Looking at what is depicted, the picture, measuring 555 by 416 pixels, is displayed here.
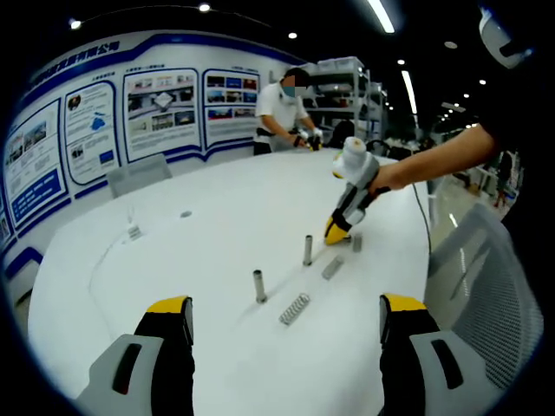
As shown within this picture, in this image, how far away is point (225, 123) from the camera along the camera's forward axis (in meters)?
2.208

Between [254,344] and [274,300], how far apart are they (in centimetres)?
7.7

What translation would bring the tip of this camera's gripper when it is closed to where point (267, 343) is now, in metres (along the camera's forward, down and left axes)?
(0.069, 0.103, 0.022)

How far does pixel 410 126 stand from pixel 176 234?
5534mm

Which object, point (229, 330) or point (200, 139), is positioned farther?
point (200, 139)

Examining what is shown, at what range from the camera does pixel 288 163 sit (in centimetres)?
108.2

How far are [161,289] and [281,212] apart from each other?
34.9 cm

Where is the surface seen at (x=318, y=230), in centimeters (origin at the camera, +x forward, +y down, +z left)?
(41.2, 4.2, -8.2)

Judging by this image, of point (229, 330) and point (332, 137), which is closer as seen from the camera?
point (229, 330)

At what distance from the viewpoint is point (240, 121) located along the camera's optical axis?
7.765ft

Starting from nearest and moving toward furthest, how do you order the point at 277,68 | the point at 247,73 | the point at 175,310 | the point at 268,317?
1. the point at 175,310
2. the point at 268,317
3. the point at 247,73
4. the point at 277,68

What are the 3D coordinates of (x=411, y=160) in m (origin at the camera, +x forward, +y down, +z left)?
(0.248, -0.088, -0.219)

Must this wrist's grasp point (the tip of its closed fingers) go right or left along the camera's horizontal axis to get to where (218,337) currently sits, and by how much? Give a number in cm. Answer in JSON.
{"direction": "left", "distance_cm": 8.6}

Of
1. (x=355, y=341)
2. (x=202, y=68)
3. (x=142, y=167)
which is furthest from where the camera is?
(x=202, y=68)

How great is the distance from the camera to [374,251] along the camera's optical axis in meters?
0.337

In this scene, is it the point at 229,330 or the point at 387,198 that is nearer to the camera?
the point at 229,330

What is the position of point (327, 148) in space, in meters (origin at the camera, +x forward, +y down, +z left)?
(1.726, -0.638, -0.445)

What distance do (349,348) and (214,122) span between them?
2.528 metres

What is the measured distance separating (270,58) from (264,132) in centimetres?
193.3

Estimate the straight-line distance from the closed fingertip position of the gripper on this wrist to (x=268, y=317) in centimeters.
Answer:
13.7

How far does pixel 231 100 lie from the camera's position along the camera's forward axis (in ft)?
6.954

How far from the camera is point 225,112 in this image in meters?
2.140

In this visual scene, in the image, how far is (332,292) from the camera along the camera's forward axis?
25.7 cm

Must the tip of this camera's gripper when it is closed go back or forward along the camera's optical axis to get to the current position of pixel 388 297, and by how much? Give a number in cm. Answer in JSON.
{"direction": "back", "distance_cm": 2.5}

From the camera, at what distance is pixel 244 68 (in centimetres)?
204.2

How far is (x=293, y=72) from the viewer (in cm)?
114.7

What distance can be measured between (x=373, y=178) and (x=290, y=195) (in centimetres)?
34.7
